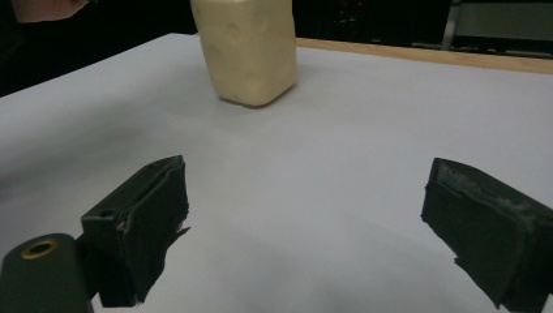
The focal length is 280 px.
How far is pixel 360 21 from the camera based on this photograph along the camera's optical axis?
1810mm

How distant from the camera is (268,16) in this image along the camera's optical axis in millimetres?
265

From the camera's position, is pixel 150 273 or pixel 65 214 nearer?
pixel 150 273

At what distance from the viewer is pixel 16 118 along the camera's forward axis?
1.262 ft

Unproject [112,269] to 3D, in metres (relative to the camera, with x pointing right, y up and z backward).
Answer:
(-0.037, -0.025, -0.063)

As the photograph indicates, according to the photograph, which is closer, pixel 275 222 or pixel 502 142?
pixel 275 222

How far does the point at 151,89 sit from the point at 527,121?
0.43 meters

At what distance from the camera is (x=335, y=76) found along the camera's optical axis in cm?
35.6

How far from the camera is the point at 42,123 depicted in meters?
0.36

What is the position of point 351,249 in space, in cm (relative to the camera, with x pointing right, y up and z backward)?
(4.5, -5.6, -16.9)

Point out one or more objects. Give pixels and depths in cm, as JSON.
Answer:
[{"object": "cream container", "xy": [249, 48], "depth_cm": 26.9}]

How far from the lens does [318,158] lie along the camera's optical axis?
23.7cm

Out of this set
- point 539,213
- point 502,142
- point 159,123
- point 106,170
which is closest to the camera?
point 539,213

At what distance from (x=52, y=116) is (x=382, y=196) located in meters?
0.42

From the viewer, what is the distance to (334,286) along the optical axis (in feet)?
0.50

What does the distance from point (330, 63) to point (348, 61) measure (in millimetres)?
25

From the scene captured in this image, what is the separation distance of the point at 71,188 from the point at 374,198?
0.26m

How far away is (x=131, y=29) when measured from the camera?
2.298ft
